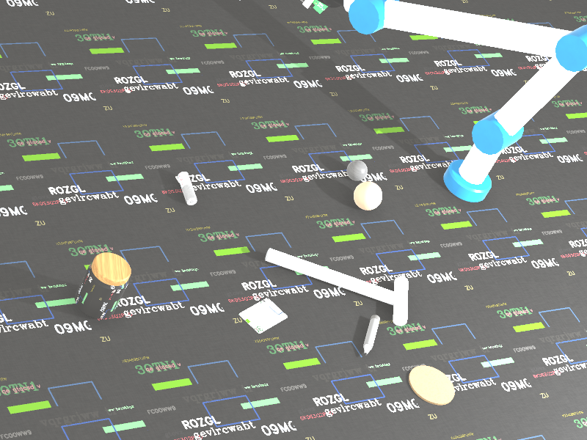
Q1. How far into the scene is the ball at x=367, y=196, counting from the camera in feet? Round it. Digits only.
A1. 13

Q2. How far into the scene is the point at x=321, y=279, counting from the camera in feet? Round it. Digits only.
A2. 12

Q3. How far into the scene is the card at x=263, y=315, counting from the camera in feet? Round it. Digits only.
A3. 12

Q4. How far into the scene is the jar at x=103, y=285, counting from the camera in feet? Round it. Digits only.
A4. 11

Q5. How far into the scene is the point at x=522, y=24, counting from the camera in feet? Round it. Digits only.
A5. 13

